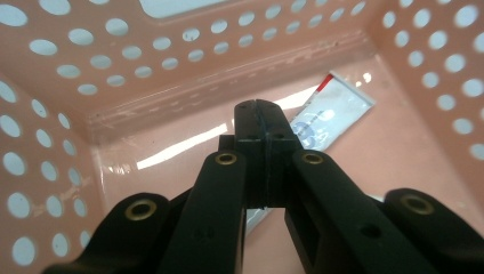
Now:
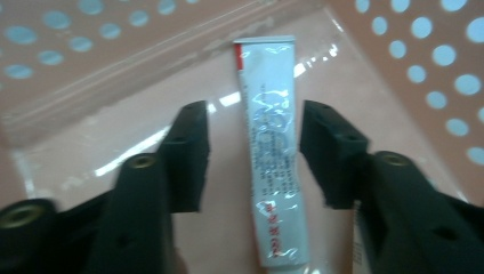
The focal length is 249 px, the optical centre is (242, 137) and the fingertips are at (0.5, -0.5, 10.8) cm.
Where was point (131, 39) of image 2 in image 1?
[208, 63]
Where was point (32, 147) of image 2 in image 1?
[108, 146]
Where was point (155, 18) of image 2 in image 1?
[233, 49]
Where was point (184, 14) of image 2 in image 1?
[256, 48]
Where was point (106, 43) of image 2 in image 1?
[188, 65]
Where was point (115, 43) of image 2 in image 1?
[194, 66]
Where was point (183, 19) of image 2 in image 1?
[254, 52]
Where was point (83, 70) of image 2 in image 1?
[162, 84]
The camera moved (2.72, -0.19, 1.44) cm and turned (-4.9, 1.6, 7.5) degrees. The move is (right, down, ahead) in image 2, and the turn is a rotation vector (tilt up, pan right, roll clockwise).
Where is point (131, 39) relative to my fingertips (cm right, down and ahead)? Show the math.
Match in image 1: (208, 63)
Lens distortion: small
Without the rotation = (208, 63) rotated by (4.9, -1.6, -7.5) degrees = (189, 45)
Shift in x = 189 - 131 = 58 px
Pixels from centre = 189 - 242 = -53 px
Depth = (focal length * move right - pixels from centre * move ahead) / shift = (249 * 2.72 - (-53) * 1.44) / 58 = (677.28 - (-76.32)) / 58 = 753.6 / 58 = 13.0 cm
Right of the camera = (x - centre x) * depth / focal length = (131 - 242) * 13.0 / 249 = -5.8 cm
Down from the camera = (y - centre y) * depth / focal length = (39 - 137) * 13.0 / 249 = -5.1 cm
Offset = (right, down, depth) - fingertips = (-5.8, -5.1, 13.0) - (0.5, -0.5, 10.8) = (-6.3, -4.6, 2.2) cm
Is that point where the fingertips would close? no
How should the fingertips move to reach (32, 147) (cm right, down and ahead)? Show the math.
Match in image 1: (108, 146)
Lens distortion: small
Without the rotation = (108, 146) rotated by (4.9, -1.6, -7.5) degrees = (100, 143)
Shift in x = 100 - 32 = 68 px
Pixels from centre = 100 - 242 = -142 px
Depth = (focal length * move right - pixels from centre * move ahead) / shift = (249 * 2.72 - (-142) * 1.44) / 68 = (677.28 - (-204.48)) / 68 = 881.76 / 68 = 13.0 cm
Right of the camera ≈ -11.1 cm
Down from the camera ≈ 0.6 cm
Offset = (right, down, depth) - fingertips = (-11.1, 0.6, 13.0) - (0.5, -0.5, 10.8) = (-11.6, 1.1, 2.2) cm
Is that point where the fingertips would close? no
